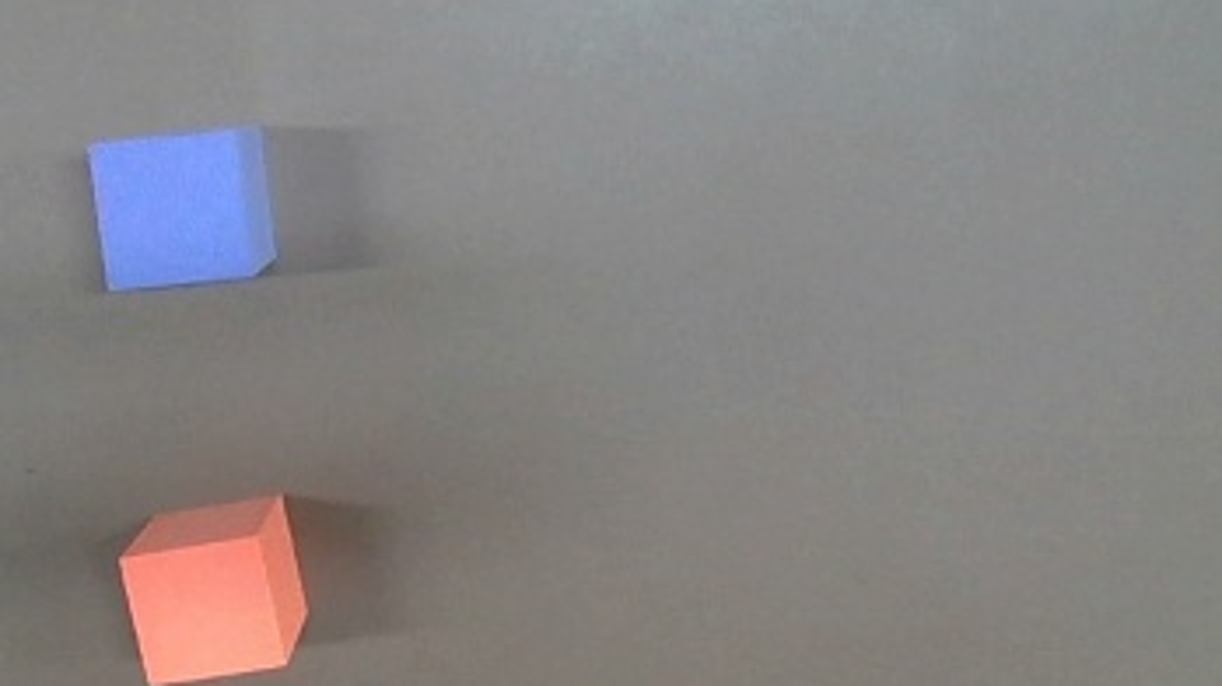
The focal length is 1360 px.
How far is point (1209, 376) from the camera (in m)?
0.60
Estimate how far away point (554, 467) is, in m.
0.62
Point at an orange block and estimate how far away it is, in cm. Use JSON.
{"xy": [215, 593], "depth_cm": 57.6}
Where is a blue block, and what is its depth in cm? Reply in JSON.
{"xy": [183, 211], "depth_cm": 53.9}
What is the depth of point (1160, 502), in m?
0.62
